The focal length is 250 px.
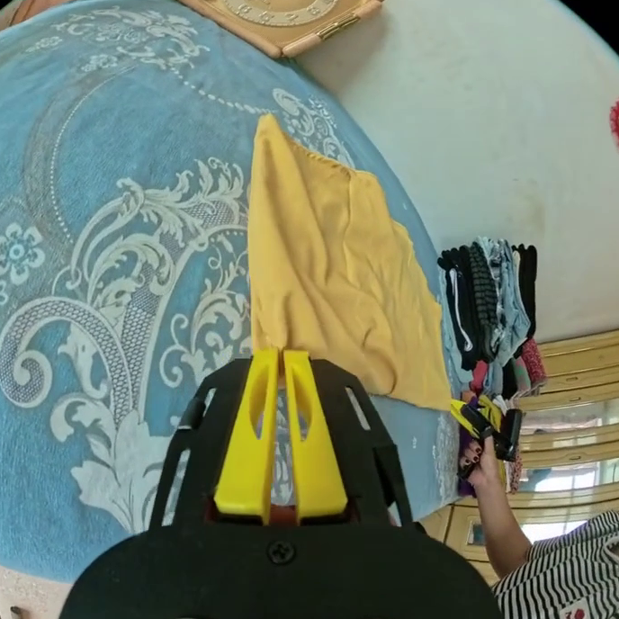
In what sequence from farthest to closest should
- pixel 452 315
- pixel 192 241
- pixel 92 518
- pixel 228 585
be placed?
pixel 452 315, pixel 192 241, pixel 92 518, pixel 228 585

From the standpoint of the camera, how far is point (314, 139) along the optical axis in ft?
1.85

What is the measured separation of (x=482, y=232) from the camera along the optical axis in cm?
121.0

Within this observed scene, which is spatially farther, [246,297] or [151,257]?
[246,297]

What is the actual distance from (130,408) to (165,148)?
294mm

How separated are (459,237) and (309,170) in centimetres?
116.4

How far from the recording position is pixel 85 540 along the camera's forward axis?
8.2cm

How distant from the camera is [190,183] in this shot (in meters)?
0.26

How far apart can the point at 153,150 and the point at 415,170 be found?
113.4 centimetres

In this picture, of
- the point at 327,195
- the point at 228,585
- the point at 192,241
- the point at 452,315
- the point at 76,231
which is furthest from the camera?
the point at 452,315

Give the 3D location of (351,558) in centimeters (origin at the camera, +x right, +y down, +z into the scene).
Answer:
(1.1, 5.3, 3.7)

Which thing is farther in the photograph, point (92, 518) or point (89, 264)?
point (89, 264)

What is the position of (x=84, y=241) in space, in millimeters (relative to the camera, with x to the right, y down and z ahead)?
(-186, -69, 159)

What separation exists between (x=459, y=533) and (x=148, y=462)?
2.72 meters

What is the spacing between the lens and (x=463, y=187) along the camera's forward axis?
1045 millimetres

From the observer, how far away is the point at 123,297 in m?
0.18

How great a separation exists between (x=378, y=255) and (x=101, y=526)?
0.62 m

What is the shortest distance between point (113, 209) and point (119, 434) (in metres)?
0.20

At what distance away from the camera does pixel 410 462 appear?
0.54 m

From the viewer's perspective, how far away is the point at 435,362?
757 millimetres

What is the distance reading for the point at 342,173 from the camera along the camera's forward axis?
548mm

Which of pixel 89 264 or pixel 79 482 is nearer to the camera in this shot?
pixel 79 482

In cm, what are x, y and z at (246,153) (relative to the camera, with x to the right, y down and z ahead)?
(-9.1, -25.2, 36.0)
